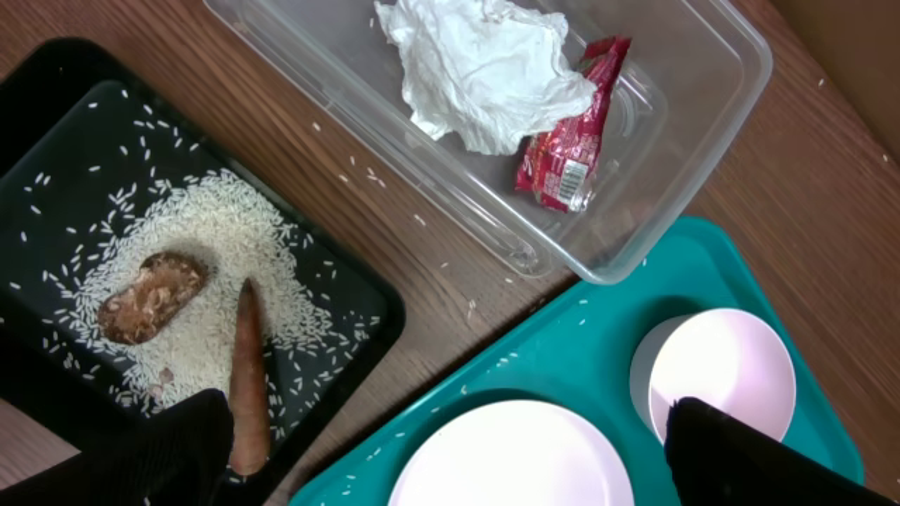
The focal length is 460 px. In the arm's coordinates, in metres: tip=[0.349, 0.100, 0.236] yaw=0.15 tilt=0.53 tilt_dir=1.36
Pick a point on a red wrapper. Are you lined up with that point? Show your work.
Red wrapper: pixel (571, 134)
Where the gripper would land: (383, 312)
Offset right in the image ≈ 0.131 m
Offset up in the image ≈ 0.130 m
Image right, in the arm's axes = (cos(yaw), sin(yaw)) = (cos(0.15), sin(0.15)) = (0.989, 0.149)
Image up, in the arm's axes = (-sin(yaw), cos(yaw)) = (-0.149, 0.989)
Move = offset right · image right + offset up · image up = 0.131 · (0.989, 0.149) + 0.130 · (-0.149, 0.989) = (0.110, 0.148) m
Goal = tip + move = (0.349, 0.100) + (0.110, 0.148) = (0.459, 0.248) m
Length of the move = √(0.110² + 0.148²) = 0.184 m
Lined up (within 0.02 m)? 0.184 ≥ 0.02, so no
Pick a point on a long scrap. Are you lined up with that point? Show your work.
Long scrap: pixel (249, 373)
Where the gripper would land: (383, 312)
Offset right in the image ≈ -0.086 m
Offset up in the image ≈ -0.036 m
Image right, in the arm's axes = (cos(yaw), sin(yaw)) = (cos(0.15), sin(0.15)) = (0.989, 0.149)
Image up, in the arm's axes = (-sin(yaw), cos(yaw)) = (-0.149, 0.989)
Move = offset right · image right + offset up · image up = -0.086 · (0.989, 0.149) + (-0.036) · (-0.149, 0.989) = (-0.080, -0.048) m
Goal = tip + move = (0.349, 0.100) + (-0.080, -0.048) = (0.269, 0.052) m
Length of the move = √((-0.080)² + (-0.048)²) = 0.093 m
Lined up (within 0.02 m)? 0.093 ≥ 0.02, so no
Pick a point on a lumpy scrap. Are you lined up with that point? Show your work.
Lumpy scrap: pixel (152, 294)
Where the gripper would land: (383, 312)
Offset right in the image ≈ -0.143 m
Offset up in the image ≈ 0.015 m
Image right, in the arm's axes = (cos(yaw), sin(yaw)) = (cos(0.15), sin(0.15)) = (0.989, 0.149)
Image up, in the arm's axes = (-sin(yaw), cos(yaw)) = (-0.149, 0.989)
Move = offset right · image right + offset up · image up = -0.143 · (0.989, 0.149) + 0.015 · (-0.149, 0.989) = (-0.144, -0.006) m
Goal = tip + move = (0.349, 0.100) + (-0.144, -0.006) = (0.205, 0.094) m
Length of the move = √((-0.144)² + (-0.006)²) = 0.144 m
Lined up (within 0.02 m)? 0.144 ≥ 0.02, so no
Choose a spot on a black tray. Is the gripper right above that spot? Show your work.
Black tray: pixel (58, 85)
Where the gripper would land: (383, 312)
Offset right in the image ≈ -0.206 m
Offset up in the image ≈ 0.145 m
Image right, in the arm's axes = (cos(yaw), sin(yaw)) = (cos(0.15), sin(0.15)) = (0.989, 0.149)
Image up, in the arm's axes = (-sin(yaw), cos(yaw)) = (-0.149, 0.989)
Move = offset right · image right + offset up · image up = -0.206 · (0.989, 0.149) + 0.145 · (-0.149, 0.989) = (-0.225, 0.113) m
Goal = tip + move = (0.349, 0.100) + (-0.225, 0.113) = (0.124, 0.213) m
Length of the move = √((-0.225)² + 0.113²) = 0.252 m
Lined up (within 0.02 m)? 0.252 ≥ 0.02, so no
